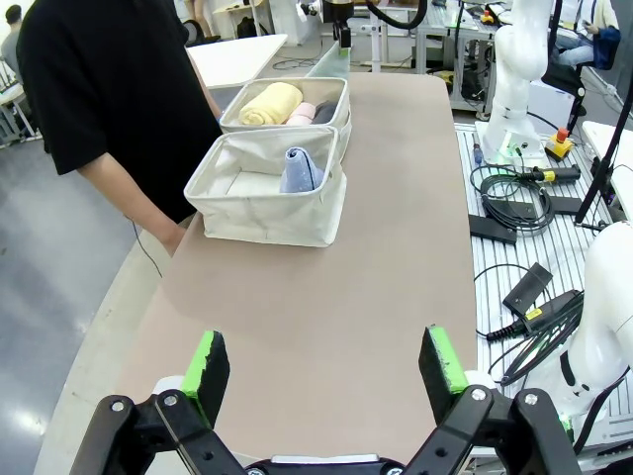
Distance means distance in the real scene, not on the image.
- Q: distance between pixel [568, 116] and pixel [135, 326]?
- about 305.1 centimeters
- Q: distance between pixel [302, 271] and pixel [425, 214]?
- about 28.2 centimeters
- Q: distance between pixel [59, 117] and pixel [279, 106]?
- about 48.9 centimeters
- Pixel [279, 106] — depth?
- about 79.3 centimeters
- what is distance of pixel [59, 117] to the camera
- about 54.3 centimeters
